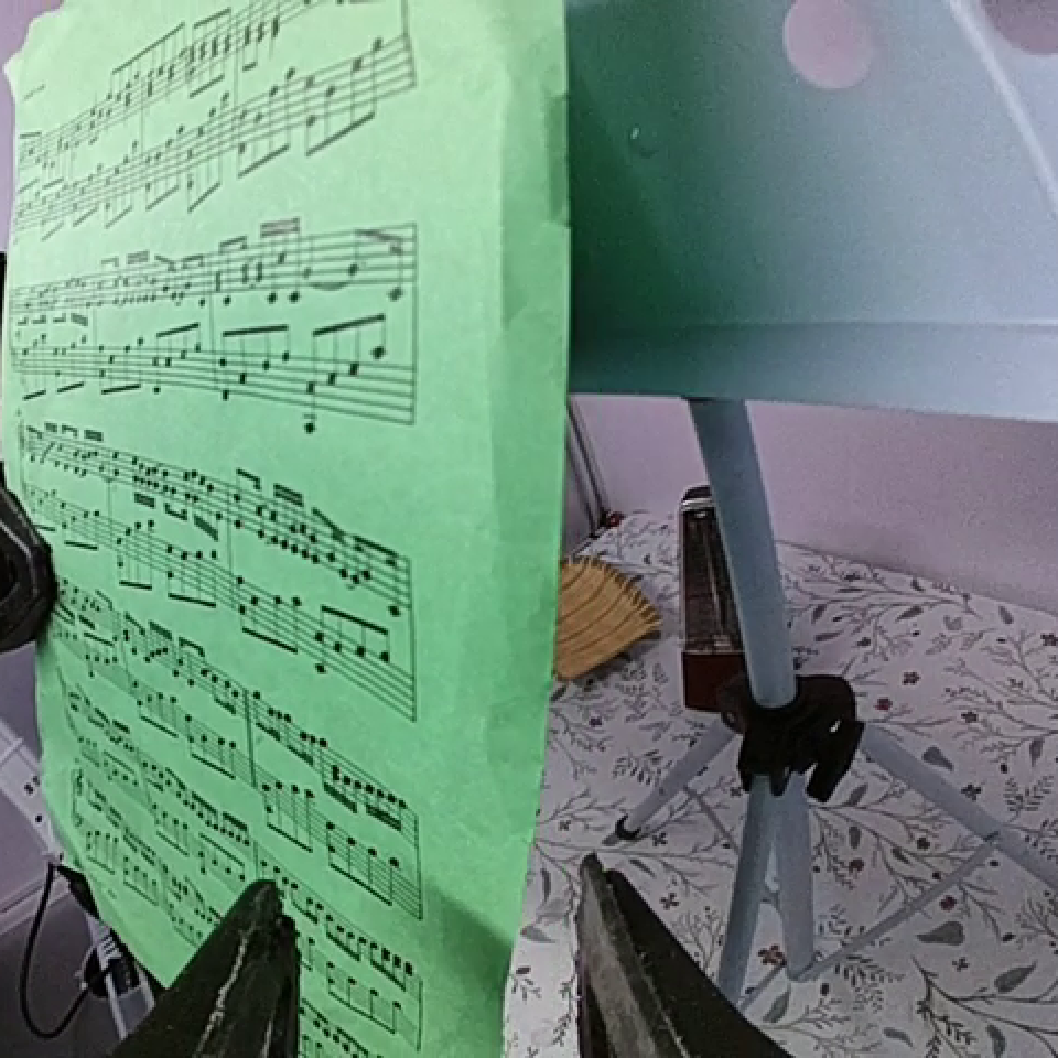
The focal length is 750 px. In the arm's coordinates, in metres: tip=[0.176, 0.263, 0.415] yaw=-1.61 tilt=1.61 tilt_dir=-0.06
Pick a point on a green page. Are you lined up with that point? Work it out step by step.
Green page: at (285, 303)
Spot straight below the gripper: (475, 968)
Error right in the picture: about 0.008 m, after correcting for the viewing angle (in raw pixels, the point is left of the landing spot)
Error up in the picture: about 0.046 m
Picture right, in the arm's axes = (cos(yaw), sin(yaw)) = (cos(-1.61), sin(-1.61)) = (-0.039, -0.999)
Picture up, in the arm's axes = (-sin(yaw), cos(yaw)) = (0.999, -0.039)
Move = error right * picture right + error up * picture up = 0.008 * (-0.039, -0.999) + 0.046 * (0.999, -0.039) = (0.046, -0.010) m
Goal = tip + move = (0.176, 0.263) + (0.046, -0.010) = (0.222, 0.253) m
Length of the move = sqrt(0.046^2 + (-0.010)^2) = 0.047 m
Lined up (within 0.02 m)? 0.047 >= 0.02, so no
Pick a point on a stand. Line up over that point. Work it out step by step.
Stand: at (801, 726)
Spot straight below the gripper: (475, 968)
Error right in the picture: about 0.103 m
Error up in the picture: about 0.145 m
Picture right, in the arm's axes = (cos(yaw), sin(yaw)) = (cos(-1.61), sin(-1.61)) = (-0.039, -0.999)
Picture up, in the arm's axes = (-sin(yaw), cos(yaw)) = (0.999, -0.039)
Move = error right * picture right + error up * picture up = 0.103 * (-0.039, -0.999) + 0.145 * (0.999, -0.039) = (0.141, -0.109) m
Goal = tip + move = (0.176, 0.263) + (0.141, -0.109) = (0.317, 0.154) m
Length of the move = sqrt(0.141^2 + (-0.109)^2) = 0.178 m
Lined up to begin with (within 0.02 m)? 0.178 >= 0.02, so no
